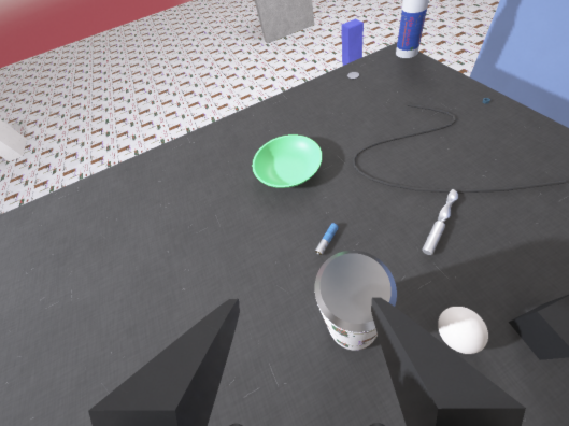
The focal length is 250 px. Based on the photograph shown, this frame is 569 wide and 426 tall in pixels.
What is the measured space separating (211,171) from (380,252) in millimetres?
304

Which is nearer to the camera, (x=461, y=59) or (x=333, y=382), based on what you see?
(x=333, y=382)

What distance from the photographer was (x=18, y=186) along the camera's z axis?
1924 mm

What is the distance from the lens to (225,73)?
2.250 metres

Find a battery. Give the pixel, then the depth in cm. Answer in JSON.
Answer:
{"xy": [326, 239], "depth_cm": 32.1}

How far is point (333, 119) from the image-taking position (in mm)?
453

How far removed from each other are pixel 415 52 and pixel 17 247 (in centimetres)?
80.4

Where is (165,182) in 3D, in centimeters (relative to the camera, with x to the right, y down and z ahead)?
(-20.6, -5.4, 45.4)

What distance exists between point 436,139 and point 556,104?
524 millimetres

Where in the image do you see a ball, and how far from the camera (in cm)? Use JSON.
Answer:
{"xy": [463, 329], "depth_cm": 21.6}

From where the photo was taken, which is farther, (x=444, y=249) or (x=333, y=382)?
(x=444, y=249)

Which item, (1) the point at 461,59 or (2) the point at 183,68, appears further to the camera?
(2) the point at 183,68

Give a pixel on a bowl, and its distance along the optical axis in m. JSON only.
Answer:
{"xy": [287, 161], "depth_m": 0.415}

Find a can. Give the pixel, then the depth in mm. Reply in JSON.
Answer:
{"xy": [353, 296], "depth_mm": 161}

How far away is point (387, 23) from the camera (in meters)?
2.197

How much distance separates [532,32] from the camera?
0.563 meters

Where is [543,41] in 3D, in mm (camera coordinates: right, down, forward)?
(624, -415, 553)

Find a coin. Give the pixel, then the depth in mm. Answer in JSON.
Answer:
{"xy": [353, 75], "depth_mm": 511}

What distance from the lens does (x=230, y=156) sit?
45.6 centimetres

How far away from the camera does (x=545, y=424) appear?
0.202m

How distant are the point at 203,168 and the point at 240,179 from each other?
79mm

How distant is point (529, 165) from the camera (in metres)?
0.324

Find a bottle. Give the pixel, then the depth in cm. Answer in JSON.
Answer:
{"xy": [413, 13], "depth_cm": 44.4}
